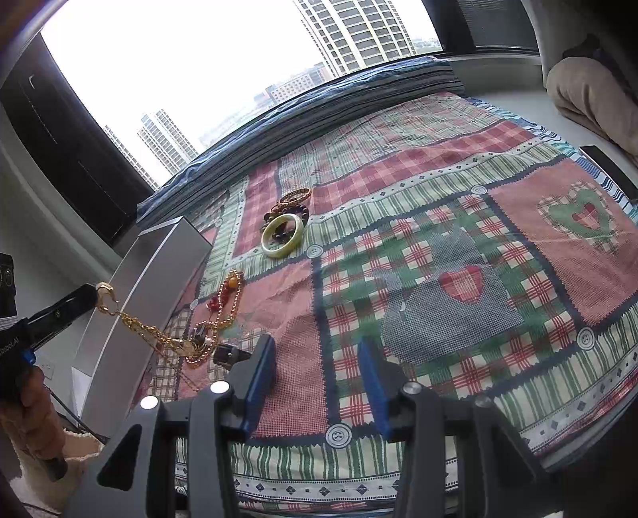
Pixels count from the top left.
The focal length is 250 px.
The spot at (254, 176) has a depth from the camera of 62.4 cm.
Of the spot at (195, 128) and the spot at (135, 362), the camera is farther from the spot at (195, 128).
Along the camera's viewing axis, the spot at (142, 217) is 74.9 cm out.
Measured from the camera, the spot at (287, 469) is 17.0 cm away.
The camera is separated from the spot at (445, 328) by 19.2 cm.
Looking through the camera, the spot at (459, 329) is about 18.5 cm away.
